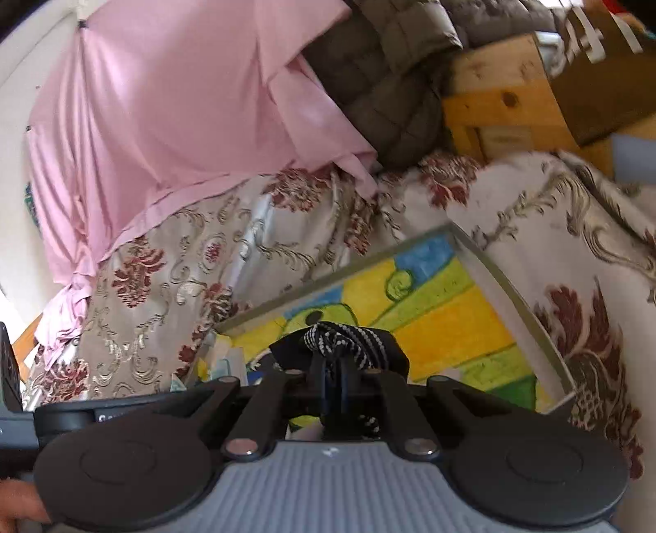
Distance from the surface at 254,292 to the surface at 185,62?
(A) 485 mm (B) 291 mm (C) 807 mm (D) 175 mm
C
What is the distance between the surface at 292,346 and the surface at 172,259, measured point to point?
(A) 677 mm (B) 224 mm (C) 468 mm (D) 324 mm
C
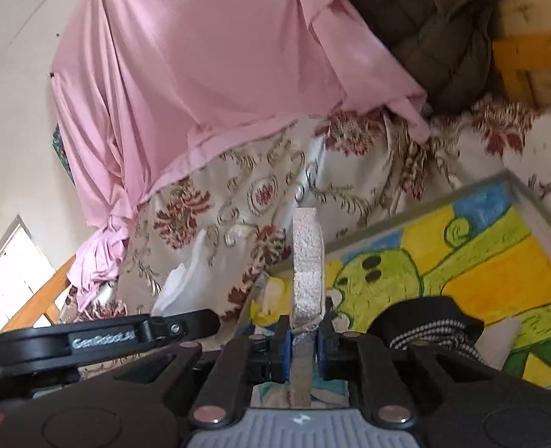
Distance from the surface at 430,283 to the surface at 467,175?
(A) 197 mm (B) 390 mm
A
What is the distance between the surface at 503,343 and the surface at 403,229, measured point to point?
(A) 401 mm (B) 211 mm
B
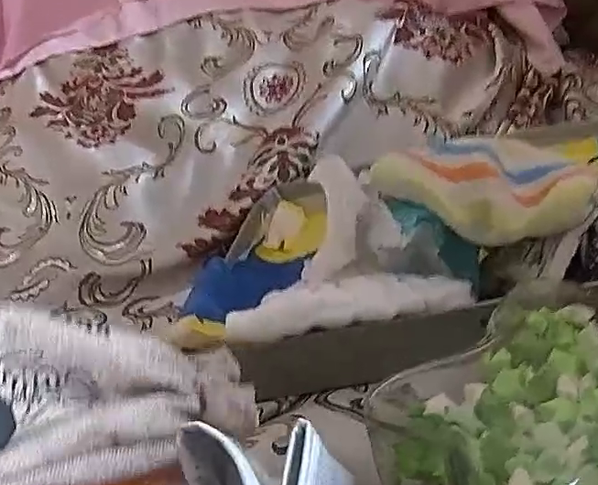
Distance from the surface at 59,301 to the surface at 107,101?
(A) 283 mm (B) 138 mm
A
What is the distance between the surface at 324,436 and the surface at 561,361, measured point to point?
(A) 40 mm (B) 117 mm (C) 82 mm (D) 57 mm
B
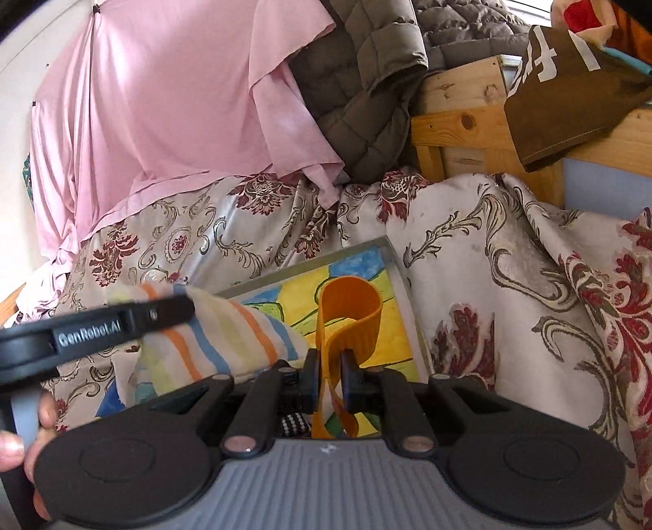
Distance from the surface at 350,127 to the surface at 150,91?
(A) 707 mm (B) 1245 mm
A
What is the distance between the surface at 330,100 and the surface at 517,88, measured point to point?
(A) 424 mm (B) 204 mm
A
